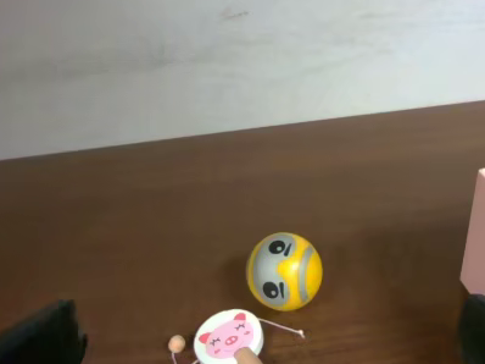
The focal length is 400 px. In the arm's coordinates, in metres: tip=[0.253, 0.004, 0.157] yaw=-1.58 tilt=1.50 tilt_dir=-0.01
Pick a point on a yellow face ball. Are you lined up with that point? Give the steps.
Yellow face ball: at (285, 262)
Going straight down, the gripper lands: below the image
Offset right in the image ≈ -0.004 m
Offset up in the image ≈ 0.149 m
Image right, in the arm's axes = (cos(yaw), sin(yaw)) = (cos(-1.58), sin(-1.58)) = (-0.009, -1.000)
Image up, in the arm's axes = (-sin(yaw), cos(yaw)) = (1.000, -0.009)
Move = offset right × image right + offset up × image up = -0.004 × (-0.009, -1.000) + 0.149 × (1.000, -0.009) = (0.149, 0.003) m
Target = tip + move = (0.253, 0.004) + (0.149, 0.003) = (0.402, 0.007) m
Length of the move = √(0.149² + 0.003²) = 0.149 m
Lined up (within 0.02 m)? 0.149 ≥ 0.02, so no
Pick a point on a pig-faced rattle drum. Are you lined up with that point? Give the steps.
Pig-faced rattle drum: at (228, 340)
Going straight down, the gripper lands: below the image
Offset right in the image ≈ -0.050 m
Offset up in the image ≈ 0.122 m
Image right, in the arm's axes = (cos(yaw), sin(yaw)) = (cos(-1.58), sin(-1.58)) = (-0.009, -1.000)
Image up, in the arm's axes = (-sin(yaw), cos(yaw)) = (1.000, -0.009)
Move = offset right × image right + offset up × image up = -0.050 × (-0.009, -1.000) + 0.122 × (1.000, -0.009) = (0.122, 0.049) m
Target = tip + move = (0.253, 0.004) + (0.122, 0.049) = (0.375, 0.053) m
Length of the move = √(0.122² + 0.049²) = 0.131 m
Lined up (within 0.02 m)? 0.131 ≥ 0.02, so no
